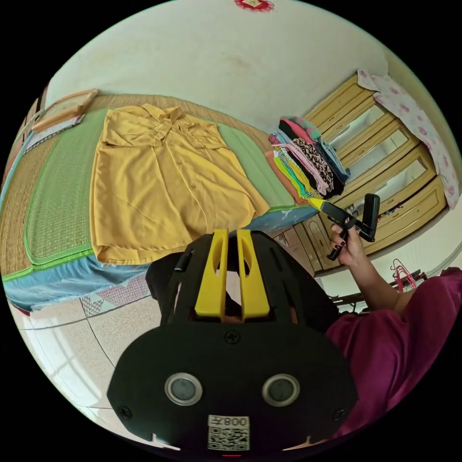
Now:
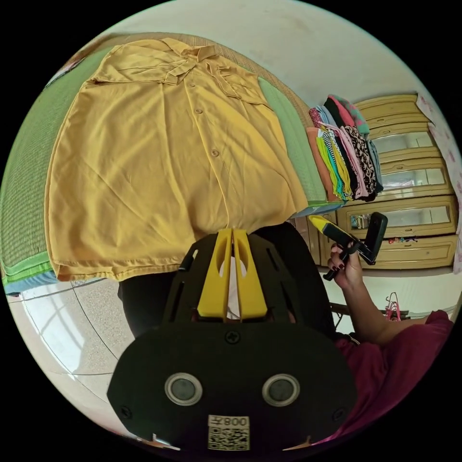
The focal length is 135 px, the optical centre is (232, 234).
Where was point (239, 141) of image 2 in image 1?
[207, 177]
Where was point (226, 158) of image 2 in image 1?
[200, 188]
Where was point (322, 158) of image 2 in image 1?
[282, 172]
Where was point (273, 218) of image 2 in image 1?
[242, 221]
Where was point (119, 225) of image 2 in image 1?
[142, 226]
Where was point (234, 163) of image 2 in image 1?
[206, 190]
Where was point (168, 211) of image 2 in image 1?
[170, 218]
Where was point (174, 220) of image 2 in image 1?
[174, 222]
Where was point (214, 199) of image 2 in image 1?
[196, 211]
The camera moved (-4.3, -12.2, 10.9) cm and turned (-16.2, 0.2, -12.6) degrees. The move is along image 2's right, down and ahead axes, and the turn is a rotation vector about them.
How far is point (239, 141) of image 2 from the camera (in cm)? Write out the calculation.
In image 1: (207, 177)
Lens distortion: too large to triangulate
Depth by eye ≈ 25.0 cm
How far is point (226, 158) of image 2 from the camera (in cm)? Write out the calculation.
In image 1: (200, 188)
Lens distortion: too large to triangulate
Depth by eye ≈ 22.9 cm
